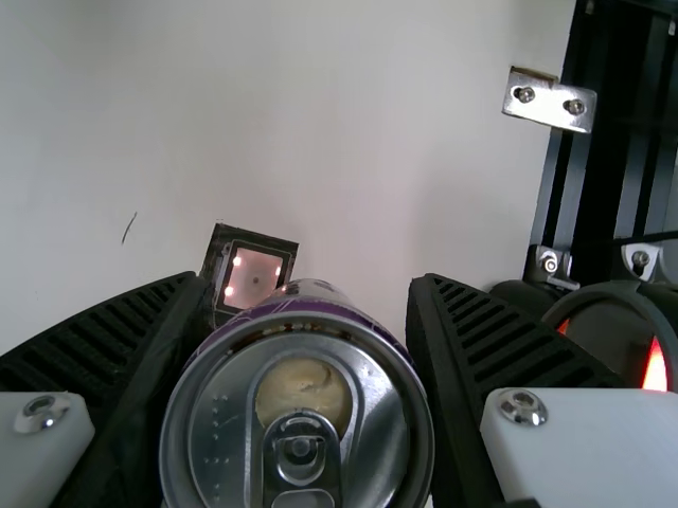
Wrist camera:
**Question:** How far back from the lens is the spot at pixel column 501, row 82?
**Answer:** Maybe 308mm.

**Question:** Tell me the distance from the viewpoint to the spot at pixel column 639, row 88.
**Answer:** That's 320mm.

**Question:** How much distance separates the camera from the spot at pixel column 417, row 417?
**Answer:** About 90mm.

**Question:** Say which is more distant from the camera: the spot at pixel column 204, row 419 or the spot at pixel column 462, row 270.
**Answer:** The spot at pixel column 462, row 270 is further.

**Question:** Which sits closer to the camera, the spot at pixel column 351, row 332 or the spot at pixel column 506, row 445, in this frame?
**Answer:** The spot at pixel column 506, row 445 is closest.

